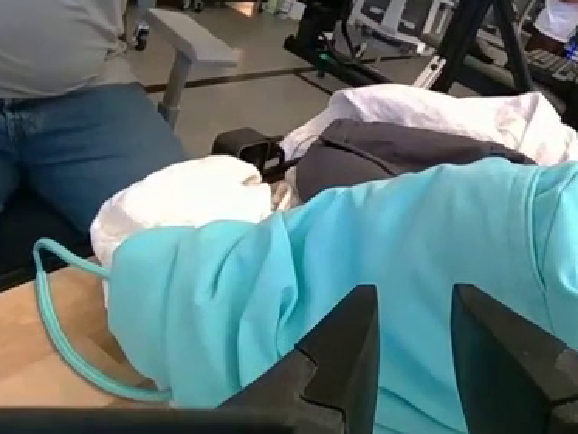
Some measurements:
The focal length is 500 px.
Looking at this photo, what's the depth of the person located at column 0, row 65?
62.4 centimetres
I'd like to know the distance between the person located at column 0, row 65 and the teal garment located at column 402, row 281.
60.1 centimetres
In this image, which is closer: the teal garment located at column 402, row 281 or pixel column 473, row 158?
the teal garment located at column 402, row 281
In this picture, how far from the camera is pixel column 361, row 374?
7.3 centimetres
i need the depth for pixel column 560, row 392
5.7 centimetres
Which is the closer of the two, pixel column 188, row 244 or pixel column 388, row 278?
pixel column 388, row 278
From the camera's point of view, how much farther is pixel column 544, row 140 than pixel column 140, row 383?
22.5 centimetres
